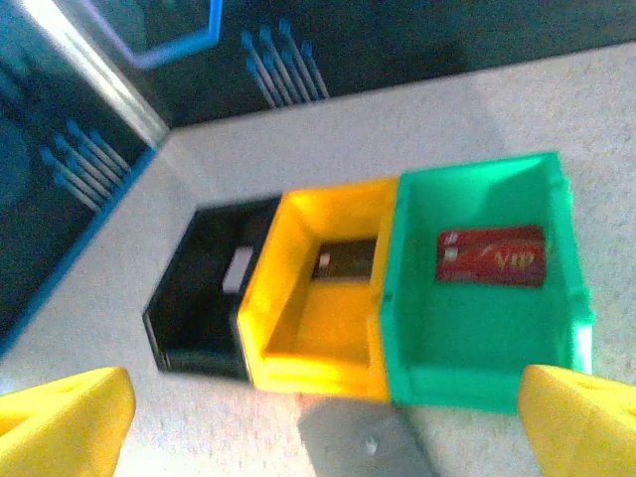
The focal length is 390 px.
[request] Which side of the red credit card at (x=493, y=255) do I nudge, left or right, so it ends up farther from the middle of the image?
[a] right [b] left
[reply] [b]
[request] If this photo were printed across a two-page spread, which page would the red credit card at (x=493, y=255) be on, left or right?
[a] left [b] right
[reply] [b]
